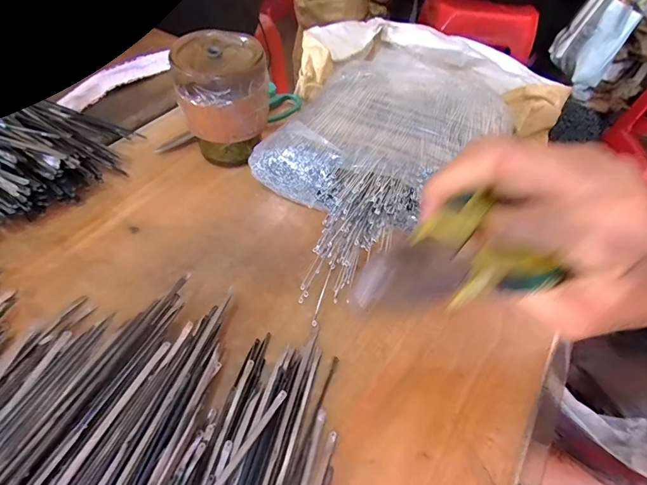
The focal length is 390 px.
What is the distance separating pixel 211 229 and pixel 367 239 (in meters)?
0.154

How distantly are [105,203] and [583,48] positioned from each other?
189.0 cm

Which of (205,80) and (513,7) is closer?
(205,80)

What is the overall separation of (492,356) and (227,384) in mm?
196

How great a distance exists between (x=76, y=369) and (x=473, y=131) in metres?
0.363

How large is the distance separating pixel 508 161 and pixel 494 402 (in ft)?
0.638

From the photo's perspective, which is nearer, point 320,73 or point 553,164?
point 553,164

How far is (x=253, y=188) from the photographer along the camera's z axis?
15.66 inches

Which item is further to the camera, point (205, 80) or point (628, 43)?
point (628, 43)

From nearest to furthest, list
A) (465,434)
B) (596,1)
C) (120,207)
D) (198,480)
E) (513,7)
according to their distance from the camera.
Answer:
(198,480) < (465,434) < (120,207) < (513,7) < (596,1)

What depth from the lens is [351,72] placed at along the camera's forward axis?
17.25 inches

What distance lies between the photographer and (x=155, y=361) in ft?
0.835

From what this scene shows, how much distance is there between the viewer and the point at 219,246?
13.70 inches

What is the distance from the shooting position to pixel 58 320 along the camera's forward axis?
27.8cm

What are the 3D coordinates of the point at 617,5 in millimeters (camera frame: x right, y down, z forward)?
(1122, -906, 1476)

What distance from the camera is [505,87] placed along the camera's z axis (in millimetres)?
482

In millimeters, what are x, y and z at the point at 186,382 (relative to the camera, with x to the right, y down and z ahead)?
(-88, 90, 249)

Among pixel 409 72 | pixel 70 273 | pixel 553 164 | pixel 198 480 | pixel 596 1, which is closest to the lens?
pixel 553 164

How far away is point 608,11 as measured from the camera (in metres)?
1.485

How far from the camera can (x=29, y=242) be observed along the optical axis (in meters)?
0.339

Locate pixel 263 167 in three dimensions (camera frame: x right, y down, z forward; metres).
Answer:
(-0.055, -0.069, 0.355)

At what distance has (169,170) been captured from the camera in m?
0.406

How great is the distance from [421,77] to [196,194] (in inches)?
14.90
